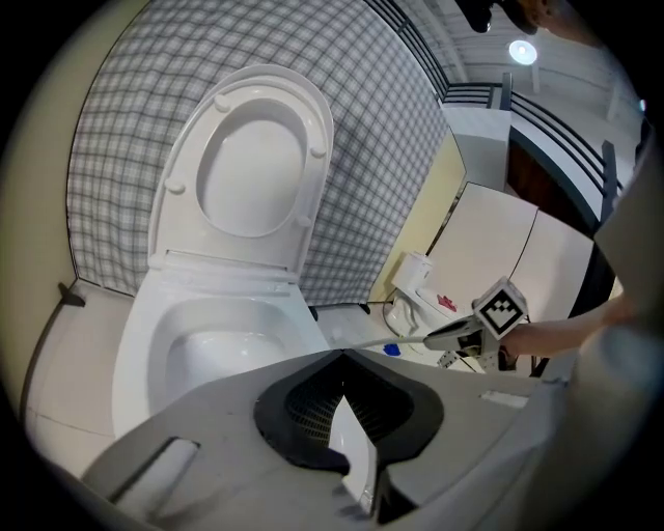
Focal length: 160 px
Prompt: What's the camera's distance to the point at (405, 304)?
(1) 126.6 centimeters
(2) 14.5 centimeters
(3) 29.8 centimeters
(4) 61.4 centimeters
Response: 1

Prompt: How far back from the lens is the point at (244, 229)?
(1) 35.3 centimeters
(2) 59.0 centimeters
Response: 1

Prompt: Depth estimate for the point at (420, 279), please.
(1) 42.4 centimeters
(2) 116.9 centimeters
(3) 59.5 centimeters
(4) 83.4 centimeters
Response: 2

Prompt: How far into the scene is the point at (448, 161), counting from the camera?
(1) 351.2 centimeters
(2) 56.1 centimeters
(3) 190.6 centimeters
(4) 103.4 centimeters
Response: 4

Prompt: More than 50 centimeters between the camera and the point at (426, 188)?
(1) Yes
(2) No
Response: 1

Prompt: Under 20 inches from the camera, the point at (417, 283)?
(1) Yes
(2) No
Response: 2

